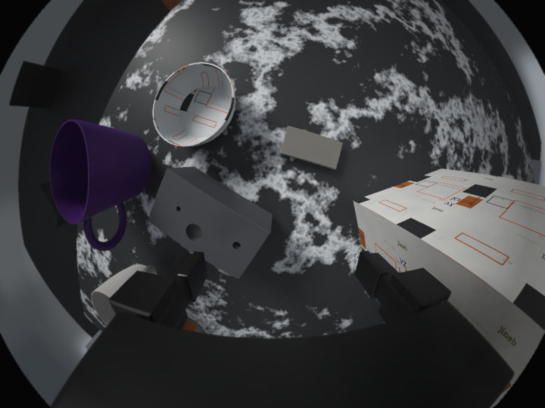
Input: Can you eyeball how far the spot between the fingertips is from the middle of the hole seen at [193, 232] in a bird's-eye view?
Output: About 7 cm.
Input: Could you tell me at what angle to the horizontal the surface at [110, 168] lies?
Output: About 86°.
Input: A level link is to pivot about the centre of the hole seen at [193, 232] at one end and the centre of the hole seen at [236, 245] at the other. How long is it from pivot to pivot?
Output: About 4 cm.
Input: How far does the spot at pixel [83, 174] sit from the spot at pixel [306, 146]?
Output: About 25 cm.
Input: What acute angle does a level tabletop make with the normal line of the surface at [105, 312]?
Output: About 0°.
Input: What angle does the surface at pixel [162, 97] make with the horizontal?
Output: About 83°.
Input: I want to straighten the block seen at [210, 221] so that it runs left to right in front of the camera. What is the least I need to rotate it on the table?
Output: About 32°.
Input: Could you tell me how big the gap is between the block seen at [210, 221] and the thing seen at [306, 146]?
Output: About 5 cm.
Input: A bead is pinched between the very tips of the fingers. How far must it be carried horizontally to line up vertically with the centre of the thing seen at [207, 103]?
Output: About 14 cm.
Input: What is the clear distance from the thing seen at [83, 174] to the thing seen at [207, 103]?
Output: About 4 cm.
